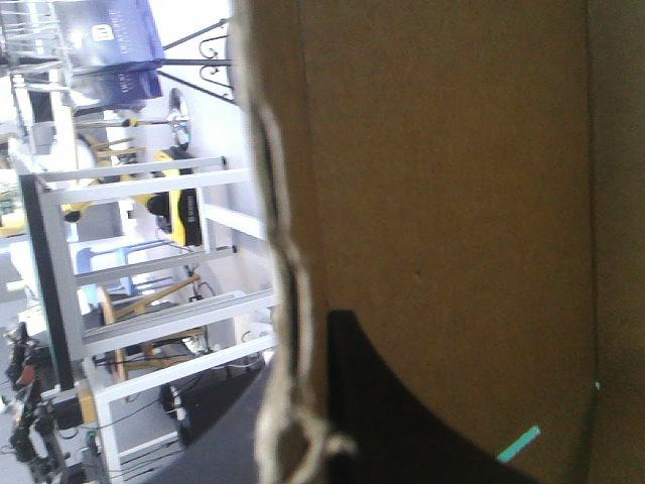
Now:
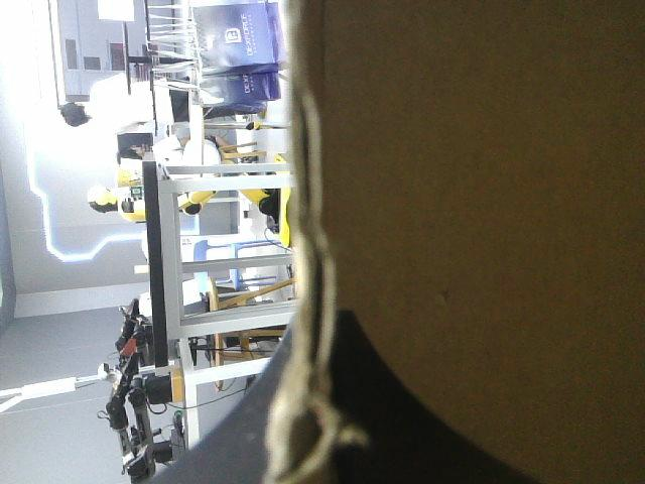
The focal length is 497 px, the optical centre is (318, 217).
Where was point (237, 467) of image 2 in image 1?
on the gripper
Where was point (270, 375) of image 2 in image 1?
on the gripper
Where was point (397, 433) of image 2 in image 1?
on the gripper
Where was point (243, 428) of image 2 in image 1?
on the gripper
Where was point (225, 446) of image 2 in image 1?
on the gripper
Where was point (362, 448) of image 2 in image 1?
on the gripper
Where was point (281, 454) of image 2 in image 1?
on the gripper
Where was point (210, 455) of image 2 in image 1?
on the gripper
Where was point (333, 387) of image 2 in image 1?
on the gripper
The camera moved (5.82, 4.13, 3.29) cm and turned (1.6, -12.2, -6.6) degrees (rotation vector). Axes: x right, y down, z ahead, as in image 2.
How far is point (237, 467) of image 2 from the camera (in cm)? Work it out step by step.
Match in image 1: it moves with the camera, so can't triangulate
Depth by eye ~ 6.1 cm
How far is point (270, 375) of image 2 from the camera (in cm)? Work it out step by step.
Match in image 1: it moves with the camera, so can't triangulate
Depth by eye ~ 8.8 cm
